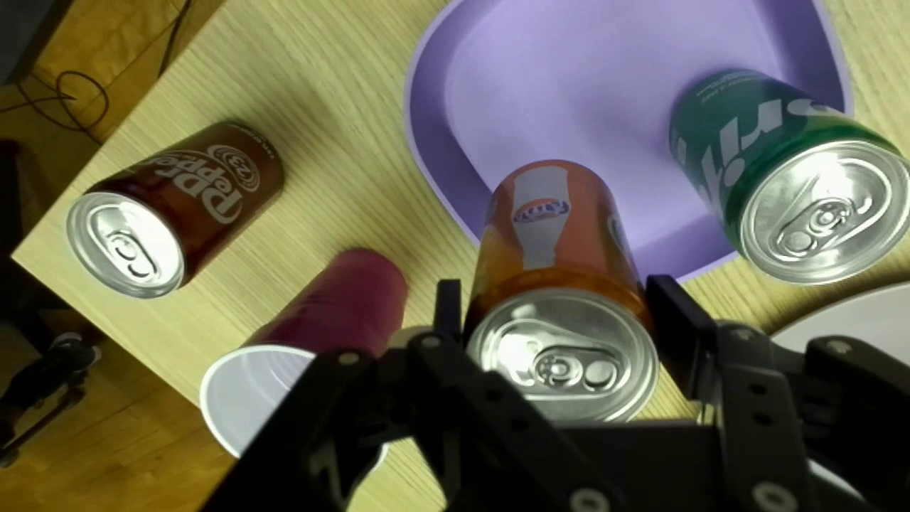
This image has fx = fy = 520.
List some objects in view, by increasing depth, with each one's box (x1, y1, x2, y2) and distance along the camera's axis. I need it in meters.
1. green Sprite can: [670, 70, 910, 284], 0.171 m
2. brown Dr Pepper can: [67, 122, 284, 298], 0.220 m
3. purple tray: [405, 0, 852, 279], 0.272 m
4. maroon plastic cup: [200, 250, 407, 457], 0.278 m
5. white plate: [772, 283, 910, 496], 0.301 m

